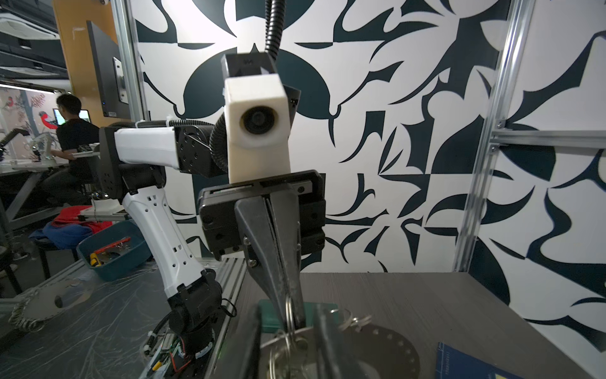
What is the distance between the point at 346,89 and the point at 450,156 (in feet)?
1.241

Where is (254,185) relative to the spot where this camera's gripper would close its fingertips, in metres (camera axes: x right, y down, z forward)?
(-0.026, -0.055, 0.069)

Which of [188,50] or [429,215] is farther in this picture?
[429,215]

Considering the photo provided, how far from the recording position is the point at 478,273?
67.0 centimetres

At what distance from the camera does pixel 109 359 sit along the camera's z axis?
0.417m

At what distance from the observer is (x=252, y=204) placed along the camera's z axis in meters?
0.147

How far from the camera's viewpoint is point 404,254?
2.427 feet

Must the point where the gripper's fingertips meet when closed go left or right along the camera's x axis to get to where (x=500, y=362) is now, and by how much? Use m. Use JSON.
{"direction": "right", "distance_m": 0.416}

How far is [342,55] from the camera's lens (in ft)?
1.924

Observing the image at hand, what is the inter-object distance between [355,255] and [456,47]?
64.2 centimetres

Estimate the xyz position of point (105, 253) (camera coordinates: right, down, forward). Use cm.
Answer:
(-63.7, 19.8, 73.7)

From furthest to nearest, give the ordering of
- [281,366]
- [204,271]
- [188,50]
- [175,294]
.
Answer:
[188,50], [204,271], [175,294], [281,366]

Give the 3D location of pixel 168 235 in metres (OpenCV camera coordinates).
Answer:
(-0.227, 0.077, 0.399)

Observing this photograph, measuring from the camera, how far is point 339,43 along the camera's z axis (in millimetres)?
579

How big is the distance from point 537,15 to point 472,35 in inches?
4.82

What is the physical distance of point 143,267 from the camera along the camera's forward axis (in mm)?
685

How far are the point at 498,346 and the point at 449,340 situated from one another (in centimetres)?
9.6

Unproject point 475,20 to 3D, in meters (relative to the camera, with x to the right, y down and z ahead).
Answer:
(0.492, -0.423, 0.560)

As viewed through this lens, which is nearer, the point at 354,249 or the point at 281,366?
the point at 281,366

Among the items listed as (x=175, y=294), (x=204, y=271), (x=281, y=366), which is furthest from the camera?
(x=204, y=271)

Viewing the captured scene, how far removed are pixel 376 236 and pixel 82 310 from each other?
0.843 m

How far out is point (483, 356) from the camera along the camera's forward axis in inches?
16.81

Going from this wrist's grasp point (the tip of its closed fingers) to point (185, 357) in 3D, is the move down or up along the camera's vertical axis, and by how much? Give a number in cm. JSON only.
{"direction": "down", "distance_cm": 24.2}

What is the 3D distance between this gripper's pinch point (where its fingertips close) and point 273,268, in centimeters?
3.0

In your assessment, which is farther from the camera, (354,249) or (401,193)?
(354,249)

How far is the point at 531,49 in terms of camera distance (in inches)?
20.83

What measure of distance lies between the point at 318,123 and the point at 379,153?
21.1 centimetres
